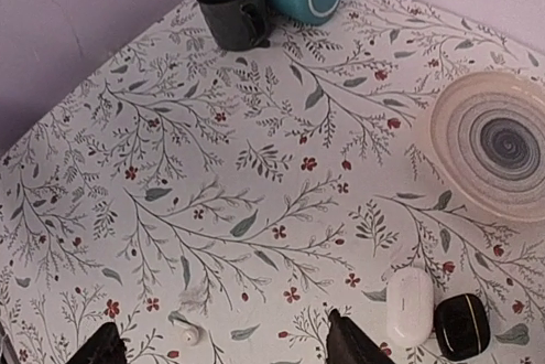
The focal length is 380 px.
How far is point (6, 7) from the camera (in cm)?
50.4
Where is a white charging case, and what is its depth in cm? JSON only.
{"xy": [411, 289], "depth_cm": 25.6}
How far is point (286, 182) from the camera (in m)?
0.38
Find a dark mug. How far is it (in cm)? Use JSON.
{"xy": [249, 30], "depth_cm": 47.8}
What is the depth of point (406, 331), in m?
0.24
